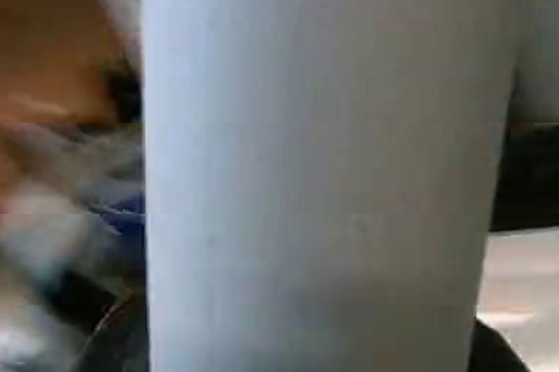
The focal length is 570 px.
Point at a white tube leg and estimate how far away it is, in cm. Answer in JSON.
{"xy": [330, 56], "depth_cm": 5.6}
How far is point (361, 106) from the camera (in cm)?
5.7
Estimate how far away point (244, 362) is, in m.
0.07
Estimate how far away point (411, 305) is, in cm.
6.4
